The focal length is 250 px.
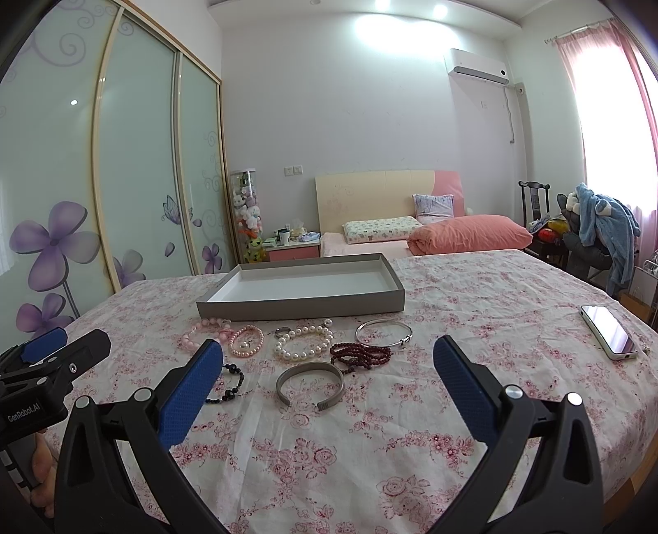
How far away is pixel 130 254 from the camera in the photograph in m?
1.004

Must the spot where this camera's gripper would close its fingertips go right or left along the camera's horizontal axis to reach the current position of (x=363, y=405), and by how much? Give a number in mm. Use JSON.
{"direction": "right", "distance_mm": 30}

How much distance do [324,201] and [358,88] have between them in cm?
123.9

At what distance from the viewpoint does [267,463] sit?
14.6 centimetres

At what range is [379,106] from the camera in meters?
2.110

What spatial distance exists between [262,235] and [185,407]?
241.7 cm

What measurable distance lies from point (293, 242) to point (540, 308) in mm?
2051

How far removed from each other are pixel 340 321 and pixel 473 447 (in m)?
0.246

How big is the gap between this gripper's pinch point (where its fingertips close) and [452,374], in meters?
0.066

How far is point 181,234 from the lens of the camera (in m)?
1.526

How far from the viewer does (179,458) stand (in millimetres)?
138

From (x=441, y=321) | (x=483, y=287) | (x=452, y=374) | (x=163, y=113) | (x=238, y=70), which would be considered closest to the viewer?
(x=452, y=374)

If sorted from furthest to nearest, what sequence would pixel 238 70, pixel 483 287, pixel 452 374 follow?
pixel 238 70 → pixel 483 287 → pixel 452 374

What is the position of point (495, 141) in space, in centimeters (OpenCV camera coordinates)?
(191.5, -144.1, 217.9)

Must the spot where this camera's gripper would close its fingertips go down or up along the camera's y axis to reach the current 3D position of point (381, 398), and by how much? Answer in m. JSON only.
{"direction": "down", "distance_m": 0.085}

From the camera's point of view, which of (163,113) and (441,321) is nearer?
(441,321)

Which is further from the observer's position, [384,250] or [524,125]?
[524,125]

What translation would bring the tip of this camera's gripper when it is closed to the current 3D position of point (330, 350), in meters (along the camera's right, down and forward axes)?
(0.001, 0.062, 0.159)

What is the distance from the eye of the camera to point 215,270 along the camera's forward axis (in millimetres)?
2002

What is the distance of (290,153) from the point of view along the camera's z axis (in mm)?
2250

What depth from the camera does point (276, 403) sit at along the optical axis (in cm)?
21.3

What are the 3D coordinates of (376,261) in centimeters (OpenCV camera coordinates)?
(10.3, -1.2, 54.3)

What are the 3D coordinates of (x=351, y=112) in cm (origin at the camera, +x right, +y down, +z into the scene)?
(22.5, -149.8, 213.2)

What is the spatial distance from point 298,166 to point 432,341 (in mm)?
2305

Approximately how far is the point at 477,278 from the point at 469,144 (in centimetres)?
254.7

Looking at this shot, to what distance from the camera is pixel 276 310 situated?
14.24 inches

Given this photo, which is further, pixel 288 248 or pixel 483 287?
pixel 288 248
